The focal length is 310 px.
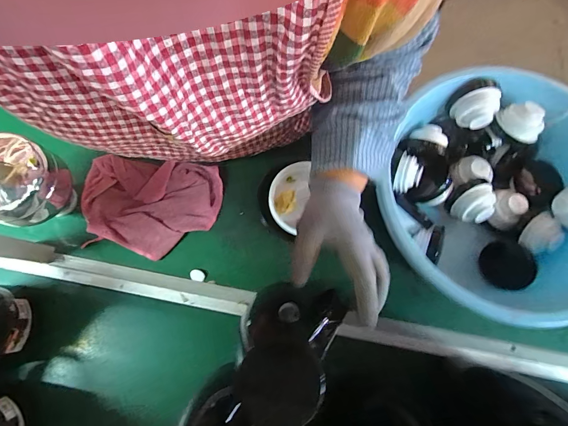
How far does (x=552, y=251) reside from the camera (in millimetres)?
499

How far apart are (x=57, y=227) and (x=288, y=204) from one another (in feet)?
1.481

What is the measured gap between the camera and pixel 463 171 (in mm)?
537

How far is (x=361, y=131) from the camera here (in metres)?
0.331

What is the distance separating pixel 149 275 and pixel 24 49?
0.393m

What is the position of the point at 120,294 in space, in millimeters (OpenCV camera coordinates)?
(-268, 134, 506)

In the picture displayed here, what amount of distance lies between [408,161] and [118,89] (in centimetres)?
43.9

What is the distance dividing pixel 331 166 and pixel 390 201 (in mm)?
124

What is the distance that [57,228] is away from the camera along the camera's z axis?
58.9 centimetres

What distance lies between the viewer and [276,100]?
0.911 feet

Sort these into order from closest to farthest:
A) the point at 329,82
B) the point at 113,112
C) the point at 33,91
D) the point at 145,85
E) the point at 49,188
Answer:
1. the point at 145,85
2. the point at 33,91
3. the point at 113,112
4. the point at 329,82
5. the point at 49,188

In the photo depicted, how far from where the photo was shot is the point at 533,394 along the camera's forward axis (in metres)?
0.361

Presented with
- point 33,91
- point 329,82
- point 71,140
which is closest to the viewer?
point 33,91

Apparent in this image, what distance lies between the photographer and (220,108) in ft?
0.862

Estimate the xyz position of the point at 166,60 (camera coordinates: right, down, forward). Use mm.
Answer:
(-80, -104, 210)

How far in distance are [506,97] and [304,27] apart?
445 mm

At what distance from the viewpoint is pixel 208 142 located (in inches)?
11.44

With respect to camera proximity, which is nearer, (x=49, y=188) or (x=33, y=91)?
(x=33, y=91)

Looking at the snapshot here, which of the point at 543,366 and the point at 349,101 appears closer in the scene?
the point at 349,101

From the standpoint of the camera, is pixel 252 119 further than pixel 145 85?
Yes

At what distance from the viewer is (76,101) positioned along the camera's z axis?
24.1 centimetres

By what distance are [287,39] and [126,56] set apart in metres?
0.099

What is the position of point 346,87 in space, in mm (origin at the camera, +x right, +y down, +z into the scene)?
(69, -139, 342)
